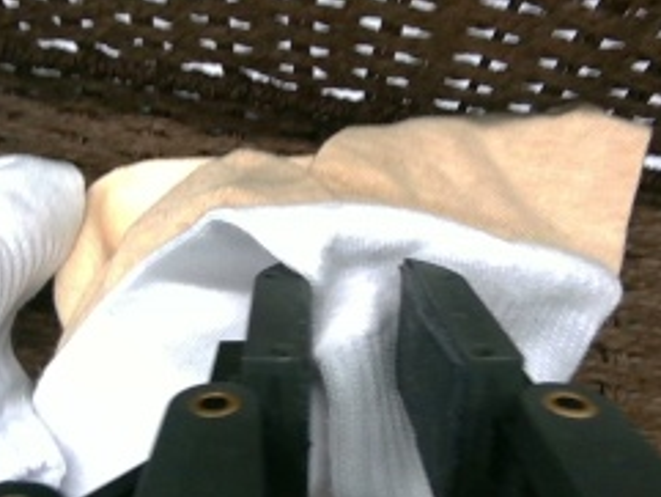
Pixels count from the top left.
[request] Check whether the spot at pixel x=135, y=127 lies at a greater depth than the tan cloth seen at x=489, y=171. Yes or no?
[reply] yes
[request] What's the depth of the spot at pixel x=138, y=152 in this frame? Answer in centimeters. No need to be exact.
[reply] approx. 19 cm
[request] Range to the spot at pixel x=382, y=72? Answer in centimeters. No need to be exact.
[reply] approx. 19 cm
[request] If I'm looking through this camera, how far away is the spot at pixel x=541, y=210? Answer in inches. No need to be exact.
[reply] approx. 6 in
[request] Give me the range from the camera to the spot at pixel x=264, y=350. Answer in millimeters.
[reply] approx. 77 mm
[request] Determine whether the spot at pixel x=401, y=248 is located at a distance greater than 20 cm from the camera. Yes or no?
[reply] no
